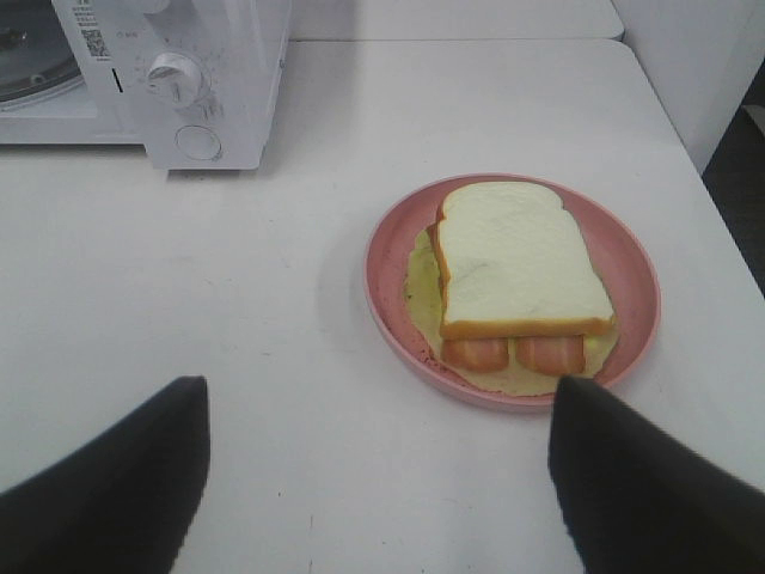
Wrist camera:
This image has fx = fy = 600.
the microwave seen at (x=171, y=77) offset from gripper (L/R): Left 14.5 centimeters.
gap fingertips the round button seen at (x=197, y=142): 42.9 centimeters.
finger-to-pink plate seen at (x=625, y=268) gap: 37.7 centimeters.
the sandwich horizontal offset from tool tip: Right 8.6 centimeters.
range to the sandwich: 38.5 centimeters.
